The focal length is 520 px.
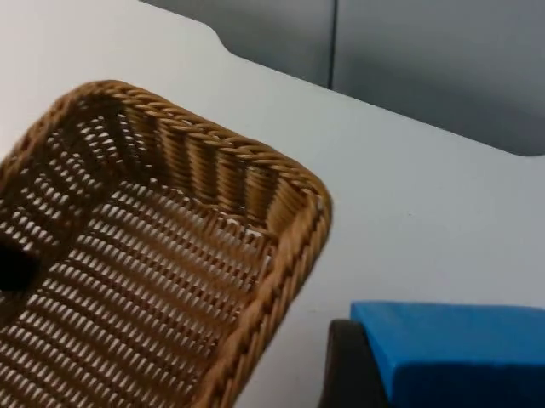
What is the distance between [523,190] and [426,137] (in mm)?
107

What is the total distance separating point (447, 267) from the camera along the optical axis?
477mm

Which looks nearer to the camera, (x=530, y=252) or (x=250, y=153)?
(x=250, y=153)

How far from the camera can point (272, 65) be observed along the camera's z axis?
0.692m

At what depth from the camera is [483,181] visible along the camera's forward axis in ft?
1.696

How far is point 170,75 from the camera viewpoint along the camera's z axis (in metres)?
0.586

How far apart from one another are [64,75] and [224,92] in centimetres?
18.3

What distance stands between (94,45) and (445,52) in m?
0.393

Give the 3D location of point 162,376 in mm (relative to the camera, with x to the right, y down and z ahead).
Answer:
(-74, 108, 355)

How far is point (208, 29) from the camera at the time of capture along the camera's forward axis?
0.617 m

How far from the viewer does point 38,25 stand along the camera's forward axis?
624 mm

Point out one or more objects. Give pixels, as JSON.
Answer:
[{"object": "blue cube", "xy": [460, 348]}]

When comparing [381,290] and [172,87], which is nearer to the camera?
[381,290]

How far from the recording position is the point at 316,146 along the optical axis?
54.0 cm

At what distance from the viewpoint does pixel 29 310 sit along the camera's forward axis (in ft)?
1.241

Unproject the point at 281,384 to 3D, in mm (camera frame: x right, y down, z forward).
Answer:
(8, 138, 431)

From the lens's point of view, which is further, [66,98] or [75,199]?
[75,199]

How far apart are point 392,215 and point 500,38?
0.196 metres
